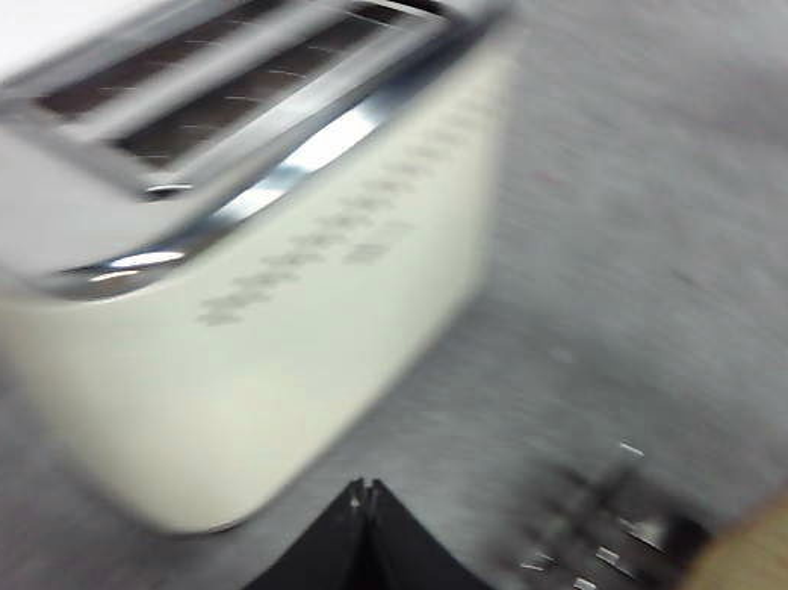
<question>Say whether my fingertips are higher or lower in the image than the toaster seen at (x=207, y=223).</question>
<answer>Lower.</answer>
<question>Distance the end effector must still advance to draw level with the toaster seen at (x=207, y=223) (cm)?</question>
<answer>10.6cm.</answer>
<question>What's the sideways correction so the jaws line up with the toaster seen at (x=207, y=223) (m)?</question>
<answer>0.049m to the left.</answer>
